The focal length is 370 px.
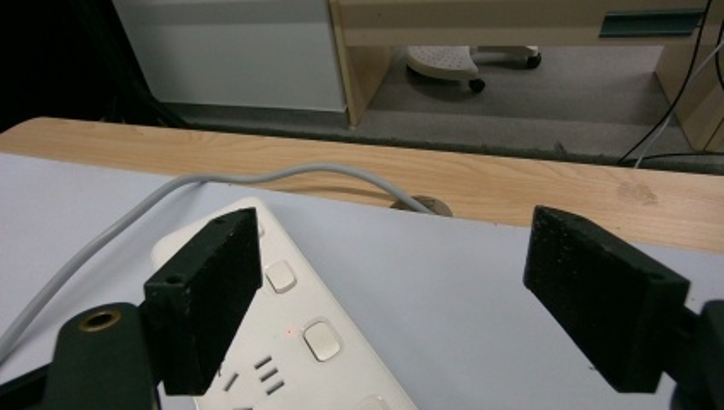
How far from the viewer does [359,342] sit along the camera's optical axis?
6.15 inches

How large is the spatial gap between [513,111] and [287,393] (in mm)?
1558

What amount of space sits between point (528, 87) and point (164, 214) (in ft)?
5.518

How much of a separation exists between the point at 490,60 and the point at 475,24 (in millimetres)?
762

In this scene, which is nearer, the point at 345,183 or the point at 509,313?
the point at 509,313

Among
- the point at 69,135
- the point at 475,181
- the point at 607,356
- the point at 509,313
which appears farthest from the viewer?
the point at 69,135

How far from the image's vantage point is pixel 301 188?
31.3 cm

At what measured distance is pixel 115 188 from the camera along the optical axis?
0.315 meters

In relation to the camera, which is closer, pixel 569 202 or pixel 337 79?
pixel 569 202

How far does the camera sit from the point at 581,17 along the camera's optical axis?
3.468ft

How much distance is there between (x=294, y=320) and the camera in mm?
168

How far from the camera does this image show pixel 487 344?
17.9 centimetres

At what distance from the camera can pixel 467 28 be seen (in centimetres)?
117.8

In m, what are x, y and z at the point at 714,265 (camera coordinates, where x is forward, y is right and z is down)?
(0.193, 0.185, 0.032)

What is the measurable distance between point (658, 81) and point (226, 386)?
1.977 meters

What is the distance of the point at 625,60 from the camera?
1689mm

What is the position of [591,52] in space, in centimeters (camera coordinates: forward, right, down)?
(179.5, 112.3, -74.3)

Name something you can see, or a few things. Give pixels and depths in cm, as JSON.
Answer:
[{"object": "strip", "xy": [291, 325], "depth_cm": 16.6}]
